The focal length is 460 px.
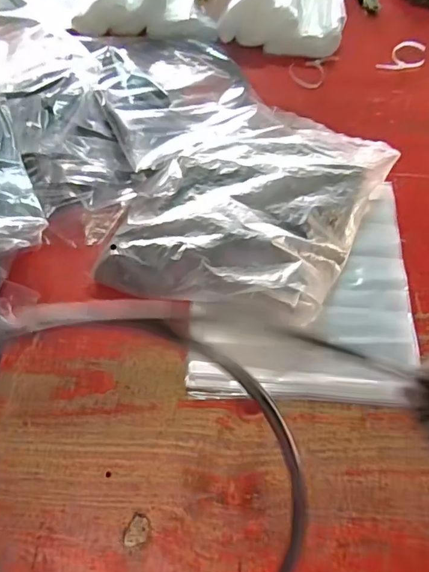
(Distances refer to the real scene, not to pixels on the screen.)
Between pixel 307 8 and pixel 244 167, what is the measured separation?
1.134 ft

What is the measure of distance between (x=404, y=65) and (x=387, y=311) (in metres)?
0.46

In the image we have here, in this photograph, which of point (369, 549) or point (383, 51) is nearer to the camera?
point (369, 549)

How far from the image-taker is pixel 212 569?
0.42 m

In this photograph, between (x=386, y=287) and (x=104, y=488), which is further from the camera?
(x=386, y=287)

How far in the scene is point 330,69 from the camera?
778 millimetres

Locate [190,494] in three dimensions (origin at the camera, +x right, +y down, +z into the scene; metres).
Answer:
(-0.025, 0.214, 0.452)

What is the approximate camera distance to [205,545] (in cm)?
43.1

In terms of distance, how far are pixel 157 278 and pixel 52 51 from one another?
1.241 ft

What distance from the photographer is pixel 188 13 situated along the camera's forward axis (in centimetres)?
75.2

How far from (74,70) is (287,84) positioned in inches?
12.79

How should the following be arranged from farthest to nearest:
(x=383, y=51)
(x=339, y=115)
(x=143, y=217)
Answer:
1. (x=383, y=51)
2. (x=339, y=115)
3. (x=143, y=217)

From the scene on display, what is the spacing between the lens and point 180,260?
521mm

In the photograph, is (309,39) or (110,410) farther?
(309,39)

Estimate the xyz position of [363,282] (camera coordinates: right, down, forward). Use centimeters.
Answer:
(18.5, -0.2, 58.5)

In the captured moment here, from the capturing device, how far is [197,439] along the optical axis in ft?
1.58

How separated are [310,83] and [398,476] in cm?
58.6

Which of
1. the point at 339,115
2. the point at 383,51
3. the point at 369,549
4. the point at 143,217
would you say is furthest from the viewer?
the point at 383,51

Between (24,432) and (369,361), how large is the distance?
39.6cm

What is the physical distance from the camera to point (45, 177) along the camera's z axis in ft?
1.89

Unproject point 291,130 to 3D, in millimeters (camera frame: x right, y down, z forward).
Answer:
(105, -214, 660)

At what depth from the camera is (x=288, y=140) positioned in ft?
2.11

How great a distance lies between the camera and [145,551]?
42.4 cm
